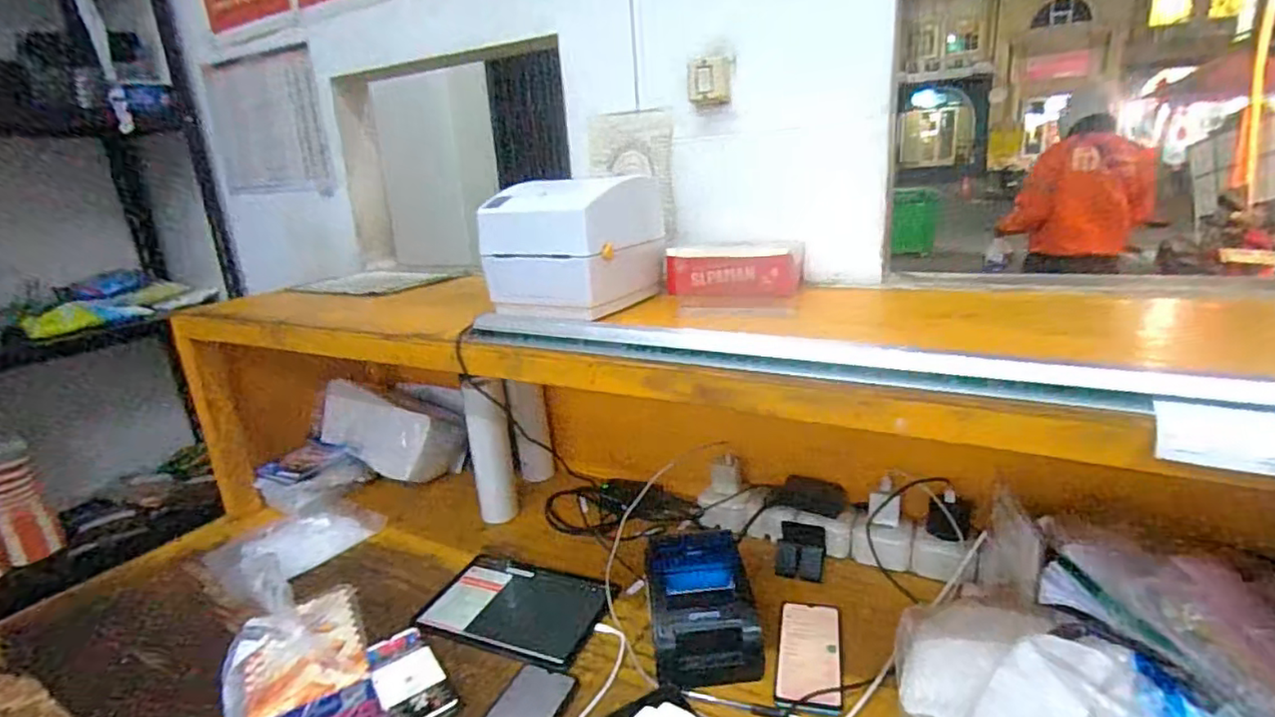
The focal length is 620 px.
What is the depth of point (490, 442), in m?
1.041
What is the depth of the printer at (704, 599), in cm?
75.3
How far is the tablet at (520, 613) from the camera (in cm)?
86.5
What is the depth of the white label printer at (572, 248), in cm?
83.2
